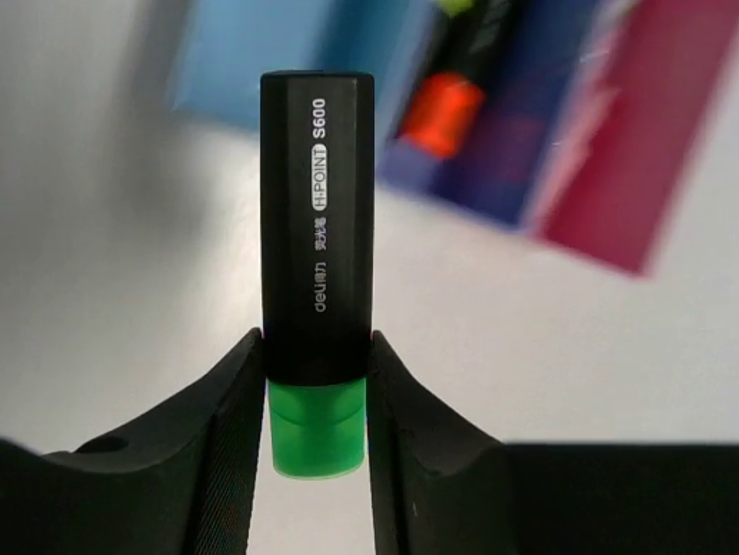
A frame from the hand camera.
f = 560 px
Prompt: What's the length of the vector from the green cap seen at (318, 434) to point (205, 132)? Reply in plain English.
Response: The 3D distance between the green cap seen at (318, 434) and point (205, 132) comes to 16.6cm.

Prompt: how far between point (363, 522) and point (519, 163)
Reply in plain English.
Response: The actual distance between point (363, 522) and point (519, 163) is close to 22.4cm.

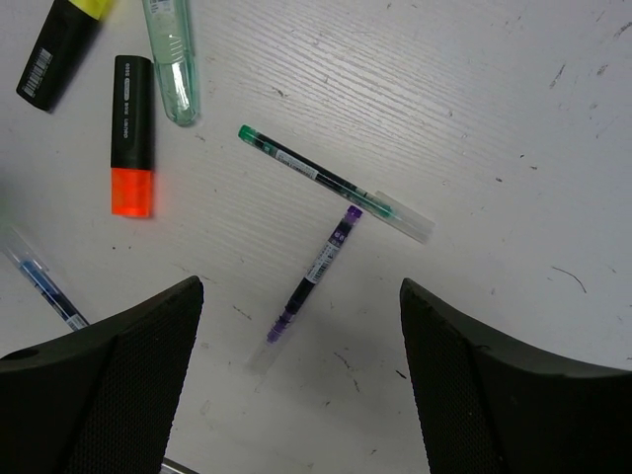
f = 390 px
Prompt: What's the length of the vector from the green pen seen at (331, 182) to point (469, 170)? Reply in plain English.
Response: The 3D distance between the green pen seen at (331, 182) and point (469, 170) comes to 8.9cm.

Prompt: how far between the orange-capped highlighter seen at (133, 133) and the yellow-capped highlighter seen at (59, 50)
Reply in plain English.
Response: The actual distance between the orange-capped highlighter seen at (133, 133) and the yellow-capped highlighter seen at (59, 50) is close to 7.2cm.

